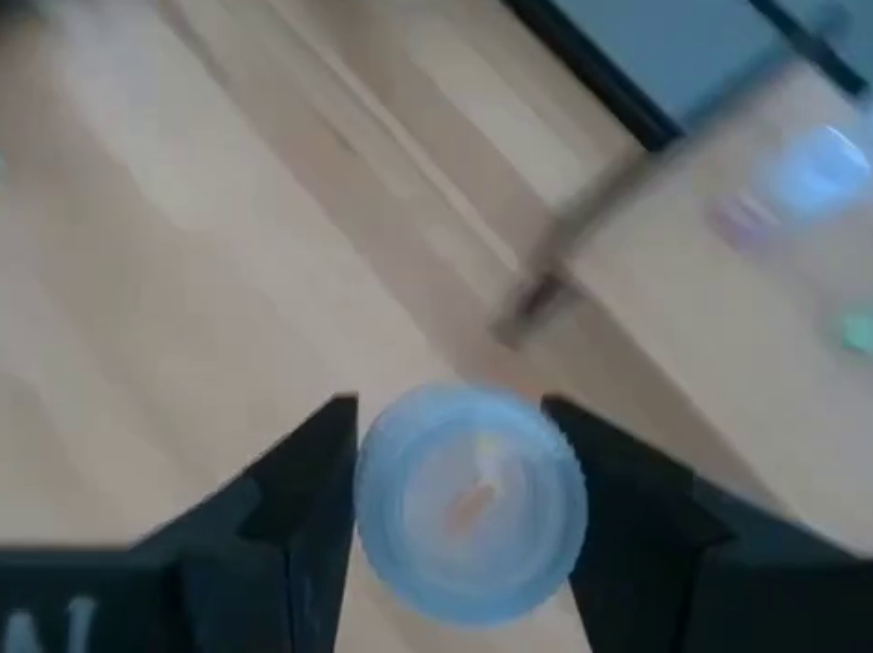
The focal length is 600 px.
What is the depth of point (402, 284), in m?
0.44
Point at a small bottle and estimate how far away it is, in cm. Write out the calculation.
Location: (814, 179)
Edge pixels: (816, 128), (857, 197)
Span in the image = √((857 - 816)² + (197 - 128)²) = 80 px
True span ≈ 3.4 cm
Depth = focal length · true span / span in the image = 600 · 3.4 / 80 = 25.5 cm
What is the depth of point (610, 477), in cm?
7.7
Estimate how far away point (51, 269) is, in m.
0.43
